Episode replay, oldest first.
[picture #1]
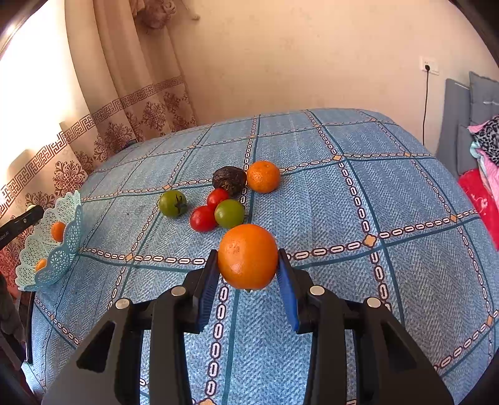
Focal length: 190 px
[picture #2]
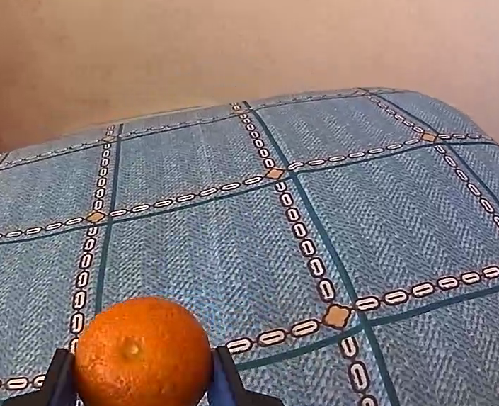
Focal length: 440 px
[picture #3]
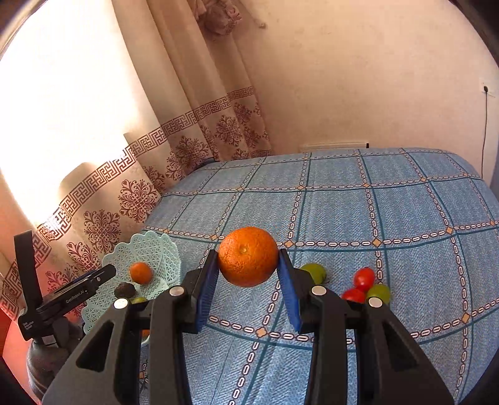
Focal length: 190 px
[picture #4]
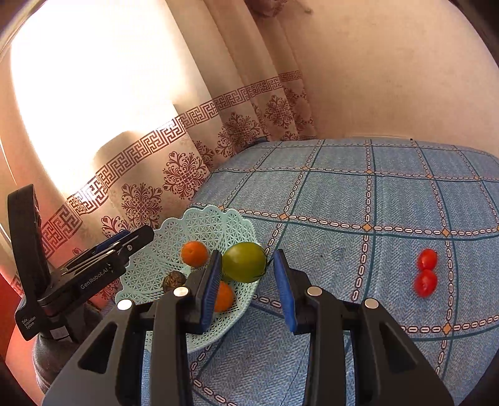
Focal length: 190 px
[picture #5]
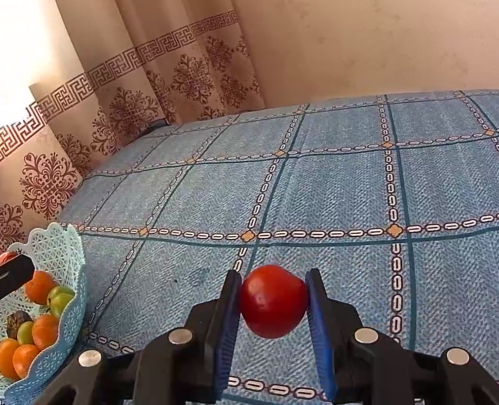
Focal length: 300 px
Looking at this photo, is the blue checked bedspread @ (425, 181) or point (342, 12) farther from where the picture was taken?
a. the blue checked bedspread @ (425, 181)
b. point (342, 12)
b
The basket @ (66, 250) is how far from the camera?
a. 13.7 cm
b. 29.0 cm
b
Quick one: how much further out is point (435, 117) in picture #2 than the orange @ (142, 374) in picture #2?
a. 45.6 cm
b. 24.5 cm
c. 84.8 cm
b
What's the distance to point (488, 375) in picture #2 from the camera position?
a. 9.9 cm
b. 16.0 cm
b
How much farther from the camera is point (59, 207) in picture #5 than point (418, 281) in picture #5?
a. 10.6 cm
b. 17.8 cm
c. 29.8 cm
c
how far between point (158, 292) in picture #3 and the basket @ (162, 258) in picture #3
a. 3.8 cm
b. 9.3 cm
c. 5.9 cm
c
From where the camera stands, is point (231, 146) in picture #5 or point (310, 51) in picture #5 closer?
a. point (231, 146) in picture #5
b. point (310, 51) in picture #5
a
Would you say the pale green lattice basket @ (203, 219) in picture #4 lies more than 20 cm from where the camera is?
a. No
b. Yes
b
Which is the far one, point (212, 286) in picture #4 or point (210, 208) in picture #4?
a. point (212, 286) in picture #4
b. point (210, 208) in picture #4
b
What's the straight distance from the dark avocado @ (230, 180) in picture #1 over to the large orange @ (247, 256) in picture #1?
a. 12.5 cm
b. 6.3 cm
a
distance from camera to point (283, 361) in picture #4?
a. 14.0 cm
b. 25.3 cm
a
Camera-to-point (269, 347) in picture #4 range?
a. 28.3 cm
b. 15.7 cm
b
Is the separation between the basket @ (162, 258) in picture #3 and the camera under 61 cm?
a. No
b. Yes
b
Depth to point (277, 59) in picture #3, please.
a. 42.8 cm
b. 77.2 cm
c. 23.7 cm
b
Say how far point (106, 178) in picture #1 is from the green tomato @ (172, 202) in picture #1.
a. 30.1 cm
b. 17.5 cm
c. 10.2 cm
a
